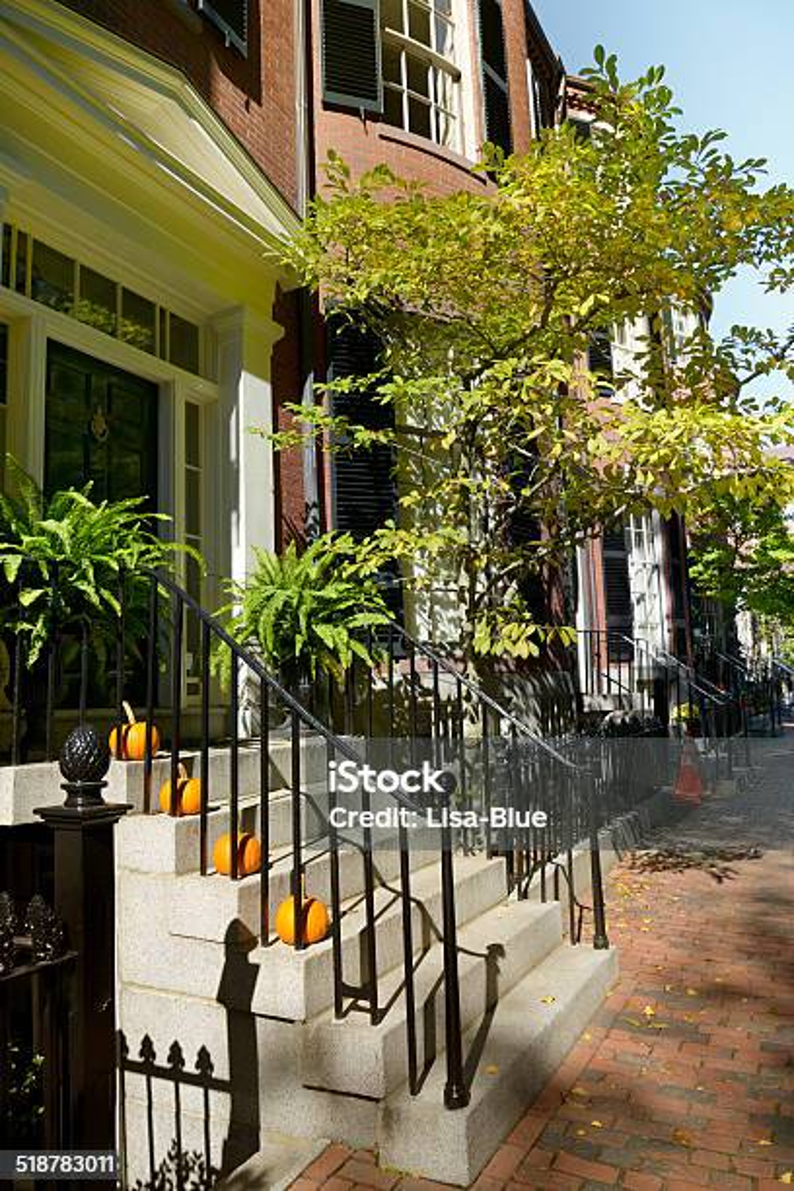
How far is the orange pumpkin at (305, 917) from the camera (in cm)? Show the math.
Edge pixels: (274, 920), (330, 920)
Actual size ≈ 22.2 cm
Size in the image = 330 - 274 = 56 px
Focal length ≈ 850 px
Depth = focal length × actual size / size in the image = 850 × 22.2 / 56 = 337.0 cm
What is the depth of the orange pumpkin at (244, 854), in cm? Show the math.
Edge pixels: (212, 854), (261, 854)
Actual size ≈ 21.0 cm
Size in the image = 261 - 212 = 49 px
Depth = focal length × actual size / size in the image = 850 × 21.0 / 49 = 364.3 cm
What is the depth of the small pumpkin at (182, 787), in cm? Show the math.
Edge pixels: (180, 762), (180, 816)
Actual size ≈ 24.3 cm
Size in the image = 816 - 762 = 54 px
Depth = focal length × actual size / size in the image = 850 × 24.3 / 54 = 382.5 cm
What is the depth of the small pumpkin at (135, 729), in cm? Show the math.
Edge pixels: (125, 700), (125, 761)
Actual size ≈ 28.0 cm
Size in the image = 761 - 700 = 61 px
Depth = focal length × actual size / size in the image = 850 × 28.0 / 61 = 390.2 cm
